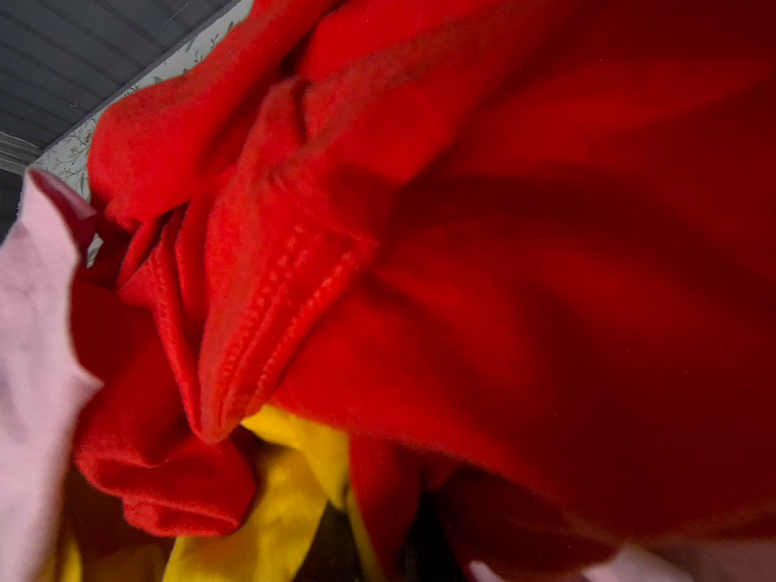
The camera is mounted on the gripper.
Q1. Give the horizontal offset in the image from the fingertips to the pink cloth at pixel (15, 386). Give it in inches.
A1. 4.5 in to the left, roughly.

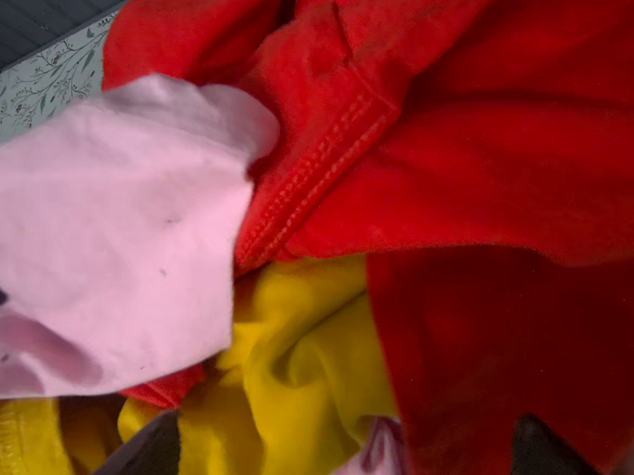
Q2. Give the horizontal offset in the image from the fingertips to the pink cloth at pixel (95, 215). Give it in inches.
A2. 3.0 in to the left, roughly.

